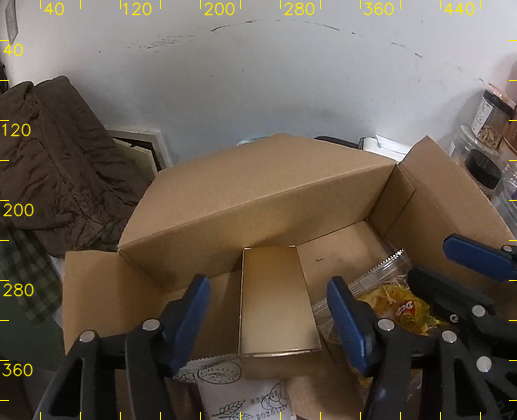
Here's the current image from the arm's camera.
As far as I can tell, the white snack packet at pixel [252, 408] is 100 millimetres from the camera.
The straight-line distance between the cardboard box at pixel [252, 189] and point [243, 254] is 51 millimetres.
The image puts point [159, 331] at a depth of 68 millimetres.
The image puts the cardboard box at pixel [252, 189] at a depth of 167 millimetres.
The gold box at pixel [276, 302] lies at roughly 135 millimetres from the camera.
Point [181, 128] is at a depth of 554 millimetres.
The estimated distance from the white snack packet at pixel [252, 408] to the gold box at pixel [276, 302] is 72 millimetres.
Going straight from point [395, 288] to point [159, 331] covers 172 millimetres.
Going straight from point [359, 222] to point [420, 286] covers 142 millimetres.
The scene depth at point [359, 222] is 235 millimetres.
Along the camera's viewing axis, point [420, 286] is 98 millimetres out.
